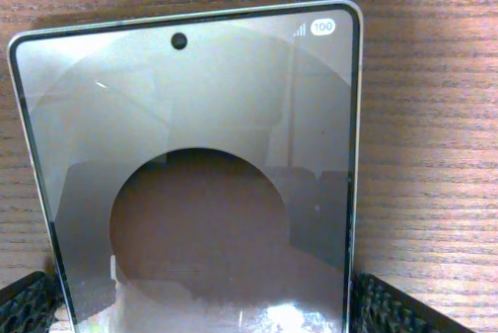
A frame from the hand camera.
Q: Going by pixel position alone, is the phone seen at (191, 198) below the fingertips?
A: no
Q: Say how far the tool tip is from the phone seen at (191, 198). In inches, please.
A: 1.2
